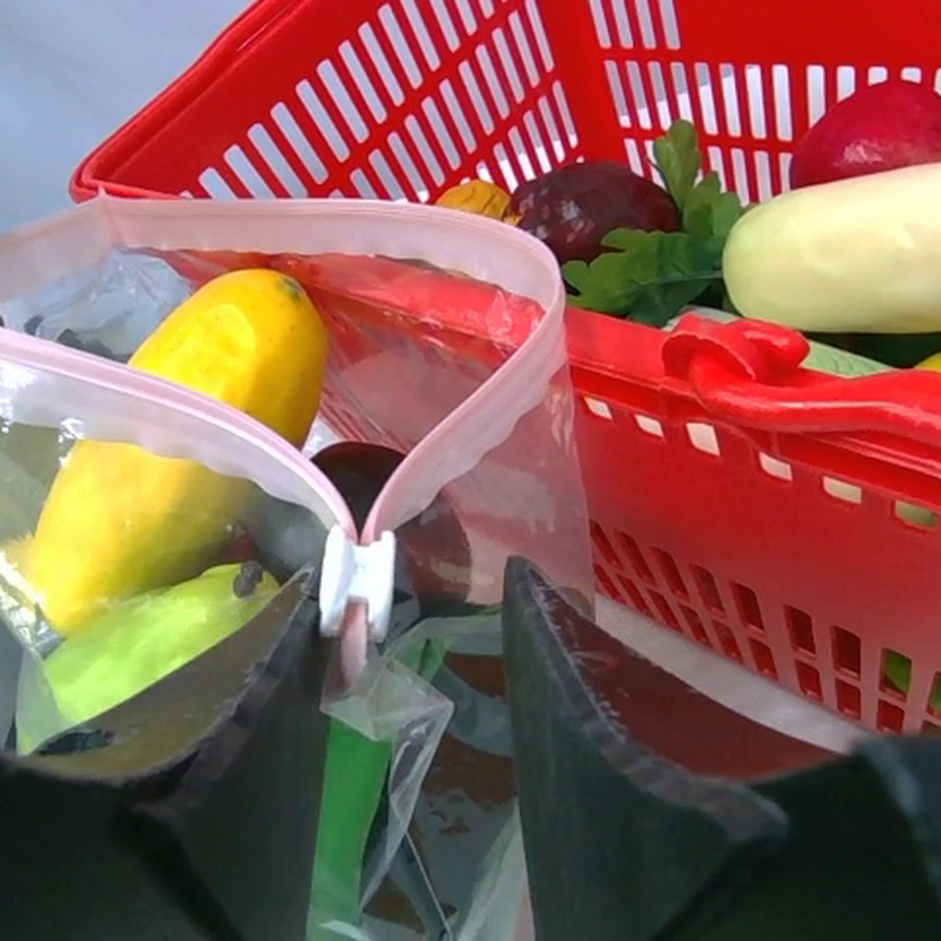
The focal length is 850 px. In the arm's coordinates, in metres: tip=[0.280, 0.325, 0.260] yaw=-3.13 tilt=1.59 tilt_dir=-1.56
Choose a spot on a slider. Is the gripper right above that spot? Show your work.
Slider: at (353, 581)
Where the gripper would land: (419, 578)
Error right in the image ≈ -0.003 m
Error up in the image ≈ -0.011 m
Image right, in the arm's axes = (cos(yaw), sin(yaw)) = (cos(-3.13), sin(-3.13)) = (-1.000, -0.012)
Image up, in the arm's axes = (-sin(yaw), cos(yaw)) = (0.012, -1.000)
Move = error right × image right + error up × image up = -0.003 × (-1.000, -0.012) + (-0.011) × (0.012, -1.000) = (0.003, 0.011) m
Target = tip + move = (0.280, 0.325) + (0.003, 0.011) = (0.283, 0.336) m
Distance to move = √(0.003² + 0.011²) = 0.011 m
Lined up (within 0.02 m)? 0.011 < 0.02, so yes
